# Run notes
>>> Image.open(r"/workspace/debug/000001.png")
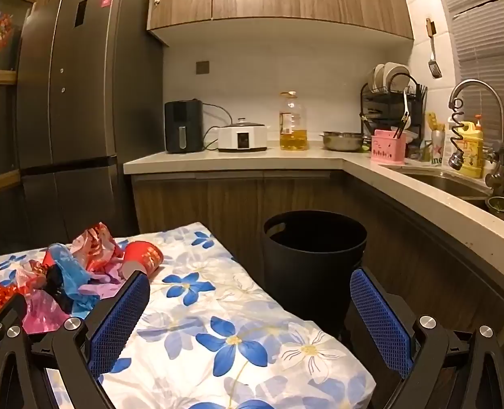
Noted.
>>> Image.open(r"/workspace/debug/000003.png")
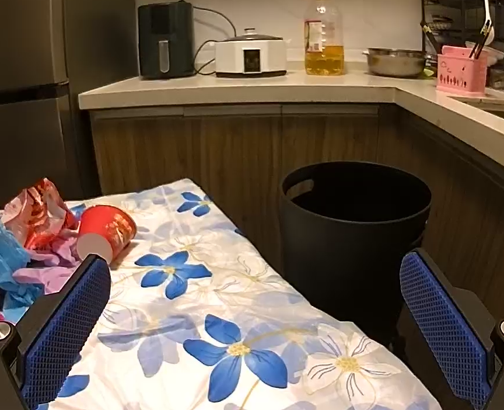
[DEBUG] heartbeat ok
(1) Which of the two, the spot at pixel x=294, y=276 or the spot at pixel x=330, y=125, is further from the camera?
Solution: spot at pixel x=330, y=125
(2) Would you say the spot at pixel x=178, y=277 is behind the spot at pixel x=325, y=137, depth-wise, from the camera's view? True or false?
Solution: false
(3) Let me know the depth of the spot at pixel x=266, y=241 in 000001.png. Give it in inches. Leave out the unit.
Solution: 18.3
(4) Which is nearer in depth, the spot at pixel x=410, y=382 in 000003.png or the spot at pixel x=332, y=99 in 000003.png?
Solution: spot at pixel x=410, y=382 in 000003.png
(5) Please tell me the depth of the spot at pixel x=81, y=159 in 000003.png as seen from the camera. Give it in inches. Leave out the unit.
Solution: 40.5
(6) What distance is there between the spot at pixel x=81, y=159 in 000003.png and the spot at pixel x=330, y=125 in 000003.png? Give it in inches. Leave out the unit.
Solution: 30.7
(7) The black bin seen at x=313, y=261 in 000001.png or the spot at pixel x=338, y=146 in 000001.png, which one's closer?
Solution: black bin seen at x=313, y=261 in 000001.png
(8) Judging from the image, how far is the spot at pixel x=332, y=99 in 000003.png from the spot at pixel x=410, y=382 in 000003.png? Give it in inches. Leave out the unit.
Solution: 32.6
